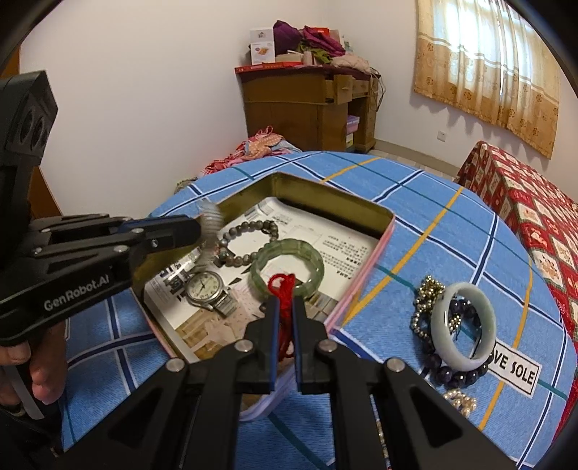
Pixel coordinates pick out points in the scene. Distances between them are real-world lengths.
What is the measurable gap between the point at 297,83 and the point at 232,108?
44.7 cm

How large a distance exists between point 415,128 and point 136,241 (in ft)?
7.40

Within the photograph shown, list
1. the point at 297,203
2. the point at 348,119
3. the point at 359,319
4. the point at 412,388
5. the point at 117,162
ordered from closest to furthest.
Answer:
the point at 412,388 < the point at 359,319 < the point at 297,203 < the point at 117,162 < the point at 348,119

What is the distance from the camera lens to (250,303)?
175 mm

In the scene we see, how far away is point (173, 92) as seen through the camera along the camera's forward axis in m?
0.81

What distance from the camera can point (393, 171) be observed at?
31.2 cm

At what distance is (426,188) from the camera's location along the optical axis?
273mm

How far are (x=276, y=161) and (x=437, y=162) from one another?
2.06m

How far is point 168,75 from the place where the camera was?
2.390 ft

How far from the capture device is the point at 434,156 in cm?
161.7

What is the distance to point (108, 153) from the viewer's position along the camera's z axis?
2.295 ft

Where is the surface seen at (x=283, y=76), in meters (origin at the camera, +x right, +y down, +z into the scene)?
(0.006, -0.914, 0.936)

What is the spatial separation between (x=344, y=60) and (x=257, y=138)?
0.83m

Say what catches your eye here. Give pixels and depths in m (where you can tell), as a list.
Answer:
- wristwatch [207,289]: 0.179 m
- pale jade bangle [464,325]
- gold tin box [335,195]: 0.215 m
- white label [512,370]
- green jade bangle [287,263]
- grey bead bracelet [249,238]

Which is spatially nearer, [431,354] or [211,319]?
[431,354]

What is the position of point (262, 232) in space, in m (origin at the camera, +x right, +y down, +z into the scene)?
(-0.021, -0.015, 0.234)

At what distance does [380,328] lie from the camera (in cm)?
15.1

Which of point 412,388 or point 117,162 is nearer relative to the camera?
point 412,388
